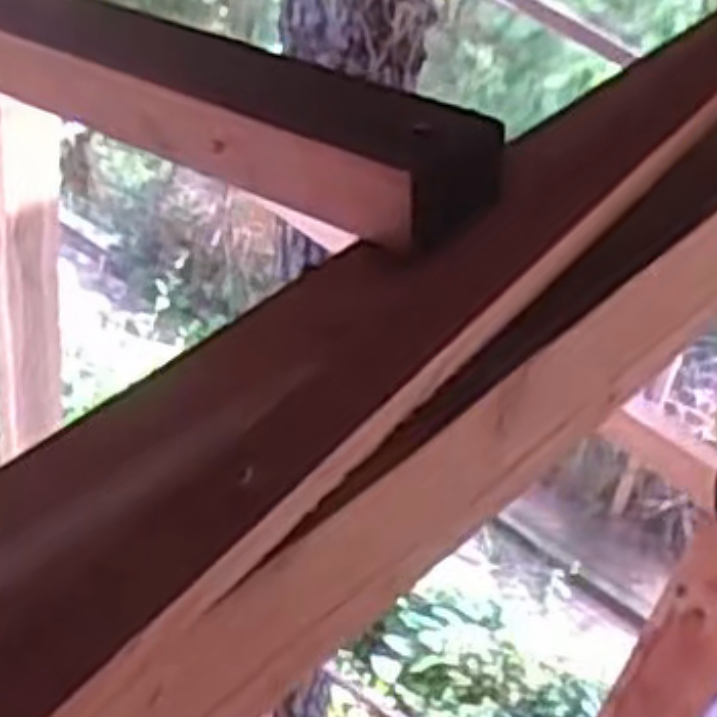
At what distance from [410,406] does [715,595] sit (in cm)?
166.3

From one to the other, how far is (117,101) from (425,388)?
32.1 centimetres

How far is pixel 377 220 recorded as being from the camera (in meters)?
0.632

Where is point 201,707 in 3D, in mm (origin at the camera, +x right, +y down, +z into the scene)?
(-56, 126, 466)

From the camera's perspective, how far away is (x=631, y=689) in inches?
91.47

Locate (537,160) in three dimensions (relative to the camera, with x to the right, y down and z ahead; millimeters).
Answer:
(92, -102, 709)

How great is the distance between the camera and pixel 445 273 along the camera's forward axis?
633 mm

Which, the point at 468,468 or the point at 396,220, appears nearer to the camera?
the point at 468,468

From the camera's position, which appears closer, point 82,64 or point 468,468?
point 468,468

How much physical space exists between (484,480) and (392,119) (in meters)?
0.182

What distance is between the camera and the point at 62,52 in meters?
0.733

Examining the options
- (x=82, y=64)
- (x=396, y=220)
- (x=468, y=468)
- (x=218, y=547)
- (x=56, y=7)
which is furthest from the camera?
(x=56, y=7)

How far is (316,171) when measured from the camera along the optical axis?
0.638m

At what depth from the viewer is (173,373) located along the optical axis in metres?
0.549

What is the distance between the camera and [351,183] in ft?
2.067

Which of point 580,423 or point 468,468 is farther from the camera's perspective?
point 580,423

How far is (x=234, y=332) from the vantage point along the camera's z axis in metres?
0.570

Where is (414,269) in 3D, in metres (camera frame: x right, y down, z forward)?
(0.026, -0.042, 0.639)

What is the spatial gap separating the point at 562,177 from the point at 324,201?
0.148m

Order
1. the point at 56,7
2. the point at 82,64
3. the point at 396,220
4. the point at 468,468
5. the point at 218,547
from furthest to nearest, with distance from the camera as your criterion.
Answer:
the point at 56,7 > the point at 82,64 > the point at 396,220 > the point at 468,468 > the point at 218,547

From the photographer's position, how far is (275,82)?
0.699 m

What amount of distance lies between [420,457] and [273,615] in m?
0.087

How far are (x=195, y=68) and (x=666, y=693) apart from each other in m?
1.791
